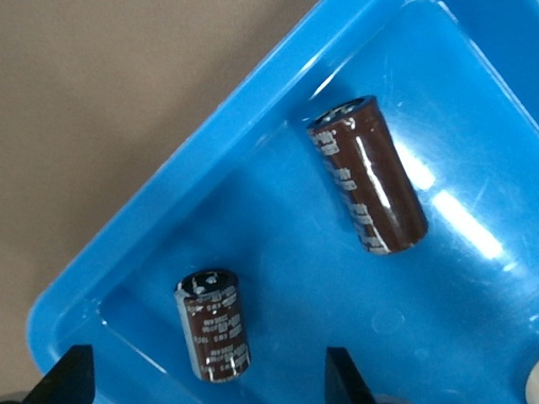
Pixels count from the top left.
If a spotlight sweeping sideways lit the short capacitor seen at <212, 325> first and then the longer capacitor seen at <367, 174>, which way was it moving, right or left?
right
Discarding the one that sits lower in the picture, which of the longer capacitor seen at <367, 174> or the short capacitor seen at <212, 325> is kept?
the longer capacitor
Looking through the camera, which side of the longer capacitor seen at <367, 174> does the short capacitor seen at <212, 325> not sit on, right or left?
right
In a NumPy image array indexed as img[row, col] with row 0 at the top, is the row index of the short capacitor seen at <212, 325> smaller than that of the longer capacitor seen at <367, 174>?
no
